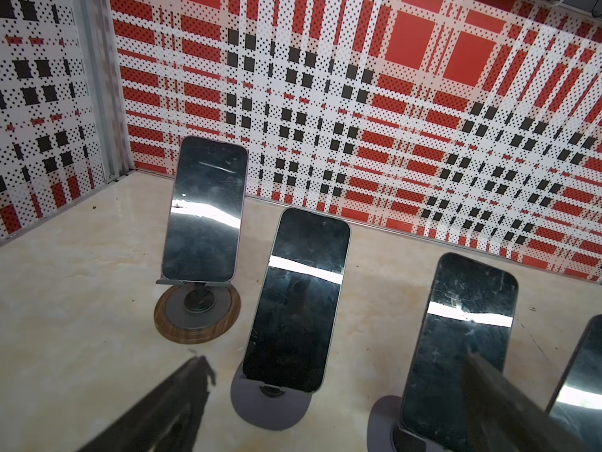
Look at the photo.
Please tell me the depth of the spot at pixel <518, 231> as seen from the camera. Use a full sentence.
In this image, the depth of the spot at pixel <518, 231> is roughly 596 millimeters.

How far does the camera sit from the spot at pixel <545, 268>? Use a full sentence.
Along the camera's viewing axis, the spot at pixel <545, 268> is 615 millimeters out.

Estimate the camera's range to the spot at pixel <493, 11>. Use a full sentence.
The spot at pixel <493, 11> appears at a camera distance of 403 millimeters.

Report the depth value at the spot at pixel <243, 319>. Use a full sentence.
The spot at pixel <243, 319> is at a depth of 345 millimeters.

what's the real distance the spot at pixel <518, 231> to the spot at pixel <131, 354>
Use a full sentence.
The straight-line distance between the spot at pixel <518, 231> and the spot at pixel <131, 354> is 777 millimeters.

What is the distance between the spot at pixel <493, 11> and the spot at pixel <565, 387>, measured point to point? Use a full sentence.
The spot at pixel <493, 11> and the spot at pixel <565, 387> sit about 518 millimeters from each other.

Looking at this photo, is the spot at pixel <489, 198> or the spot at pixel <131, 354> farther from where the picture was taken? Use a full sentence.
Depth comparison of the spot at pixel <489, 198> and the spot at pixel <131, 354>: the farther is the spot at pixel <489, 198>.

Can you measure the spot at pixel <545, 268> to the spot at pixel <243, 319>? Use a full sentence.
Between the spot at pixel <545, 268> and the spot at pixel <243, 319>, the distance is 752 millimeters.

